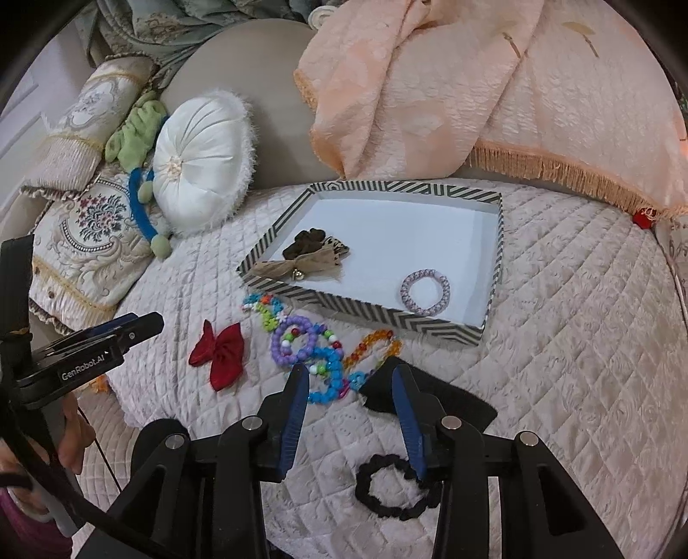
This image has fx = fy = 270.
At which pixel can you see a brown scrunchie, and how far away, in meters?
(302, 244), 0.37 m
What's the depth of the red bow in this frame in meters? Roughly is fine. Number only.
0.29
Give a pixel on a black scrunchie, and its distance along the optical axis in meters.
(396, 486), 0.18 m
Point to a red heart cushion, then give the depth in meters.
red heart cushion not found
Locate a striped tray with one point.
(370, 312)
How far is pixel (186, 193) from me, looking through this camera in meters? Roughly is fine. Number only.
0.51
